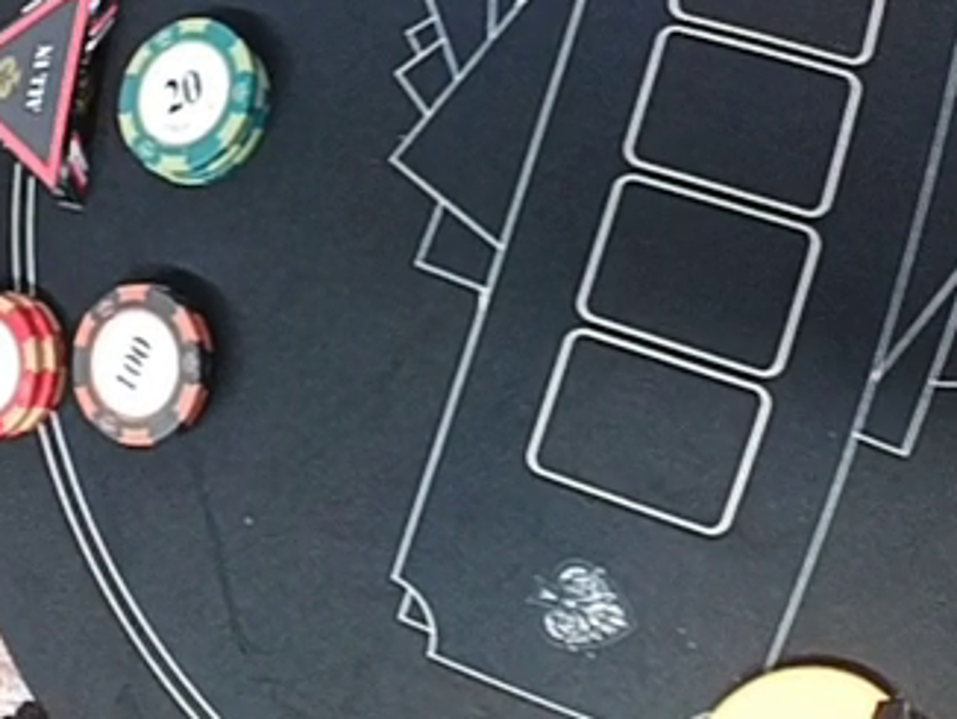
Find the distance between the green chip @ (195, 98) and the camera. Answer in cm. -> Roughly 24.2 cm.
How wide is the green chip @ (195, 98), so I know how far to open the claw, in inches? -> Somewhere near 1.6 in.
